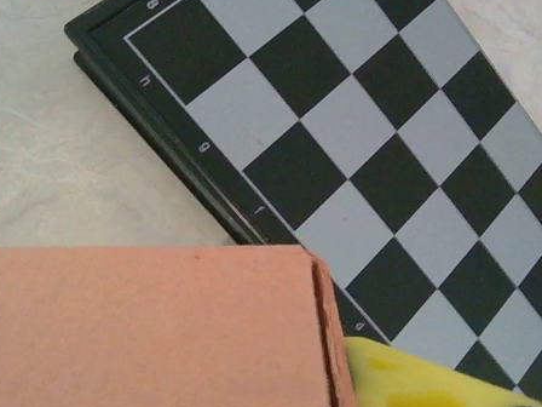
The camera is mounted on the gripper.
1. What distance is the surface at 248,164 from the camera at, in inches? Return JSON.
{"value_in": 9.0}
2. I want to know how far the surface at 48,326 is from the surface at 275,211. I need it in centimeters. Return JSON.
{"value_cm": 17.3}
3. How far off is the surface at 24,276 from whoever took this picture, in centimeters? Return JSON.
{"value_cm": 6.8}
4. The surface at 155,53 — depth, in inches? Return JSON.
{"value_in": 8.6}
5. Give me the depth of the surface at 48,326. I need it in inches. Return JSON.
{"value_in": 2.5}
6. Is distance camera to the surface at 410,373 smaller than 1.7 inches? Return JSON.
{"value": false}
